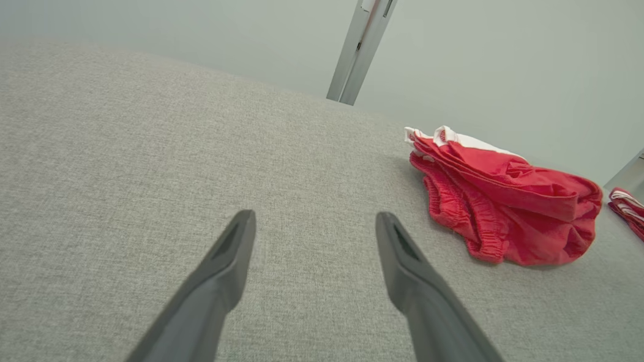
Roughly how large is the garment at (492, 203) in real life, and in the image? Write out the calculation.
True span ≈ 16.8 cm
Edge pixels: (423, 178), (592, 241)
Span in pixels = √((592 − 423)² + (241 − 178)²) = 180 px
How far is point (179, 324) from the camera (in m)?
0.064
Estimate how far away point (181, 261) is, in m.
0.175
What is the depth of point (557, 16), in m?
0.655
